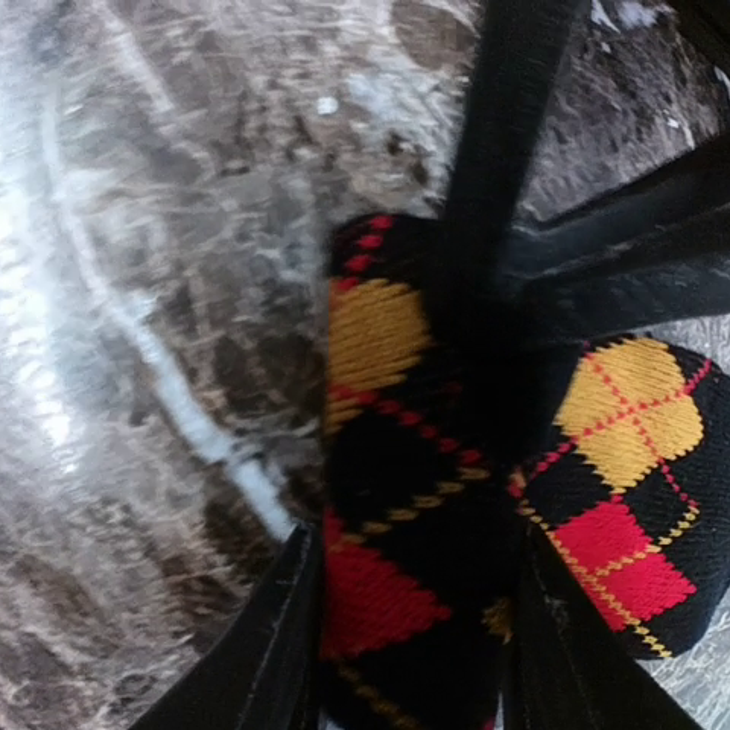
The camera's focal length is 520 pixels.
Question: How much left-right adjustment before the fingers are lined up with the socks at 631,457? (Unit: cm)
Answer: 4.7 cm right

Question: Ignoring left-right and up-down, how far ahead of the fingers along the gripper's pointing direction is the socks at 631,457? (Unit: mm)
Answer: 27 mm

